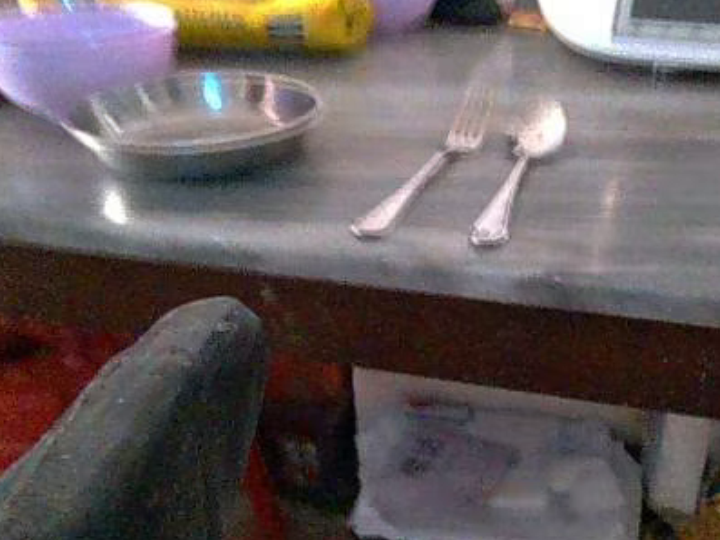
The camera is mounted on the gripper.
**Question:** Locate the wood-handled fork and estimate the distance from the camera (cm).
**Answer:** I can't find the wood-handled fork in this picture.

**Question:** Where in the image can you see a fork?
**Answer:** x=421, y=180

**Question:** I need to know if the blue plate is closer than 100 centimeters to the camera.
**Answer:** I can't tell, because I don't see any blue plate.

